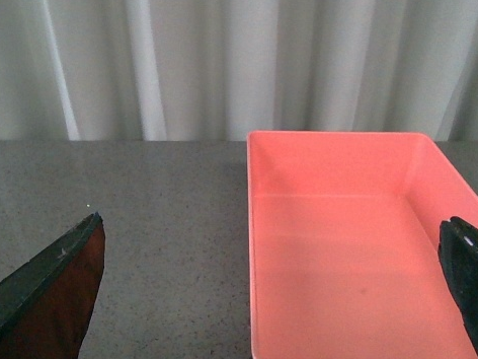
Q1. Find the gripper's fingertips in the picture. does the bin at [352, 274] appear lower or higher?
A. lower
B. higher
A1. A

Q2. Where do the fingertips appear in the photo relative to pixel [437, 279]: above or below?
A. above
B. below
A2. A

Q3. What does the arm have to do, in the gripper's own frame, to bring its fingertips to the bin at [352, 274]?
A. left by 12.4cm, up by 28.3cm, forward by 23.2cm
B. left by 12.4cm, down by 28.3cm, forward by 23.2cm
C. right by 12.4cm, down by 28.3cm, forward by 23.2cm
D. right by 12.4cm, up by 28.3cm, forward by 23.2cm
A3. C

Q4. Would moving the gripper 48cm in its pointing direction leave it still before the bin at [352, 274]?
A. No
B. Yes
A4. A

